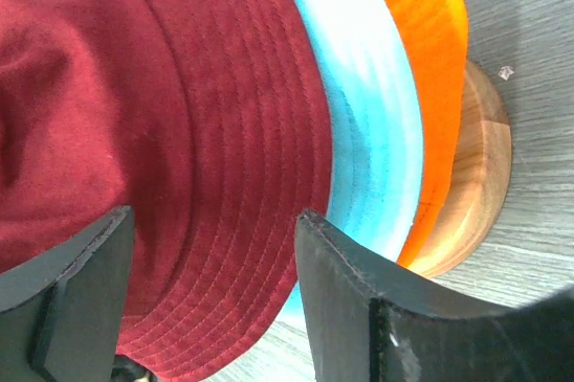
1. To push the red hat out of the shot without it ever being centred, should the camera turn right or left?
Right.
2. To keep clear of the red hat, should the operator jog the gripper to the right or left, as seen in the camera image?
Right.
